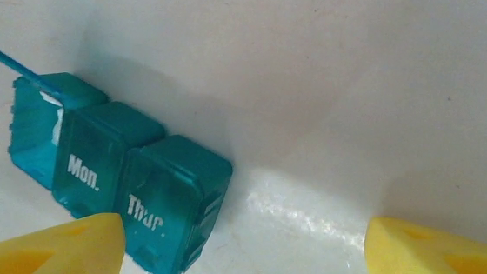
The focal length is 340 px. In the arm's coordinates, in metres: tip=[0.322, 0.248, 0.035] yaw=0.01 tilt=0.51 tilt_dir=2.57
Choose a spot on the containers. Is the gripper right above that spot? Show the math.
Containers: at (117, 170)
Where the gripper would land: (268, 203)
Offset right in the picture ~ -0.041 m
Offset up in the picture ~ 0.011 m
Picture right, in the arm's axes = (cos(yaw), sin(yaw)) = (cos(0.01), sin(0.01)) = (1.000, 0.010)
Picture up, in the arm's axes = (-sin(yaw), cos(yaw)) = (-0.010, 1.000)
Move = offset right * picture right + offset up * picture up = -0.041 * (1.000, 0.010) + 0.011 * (-0.010, 1.000) = (-0.041, 0.011) m
New position = tip + move = (0.322, 0.248) + (-0.041, 0.011) = (0.281, 0.259) m
Length of the move = sqrt((-0.041)**2 + 0.011**2) = 0.042 m
Lined up (within 0.02 m)? 0.042 >= 0.02, so no
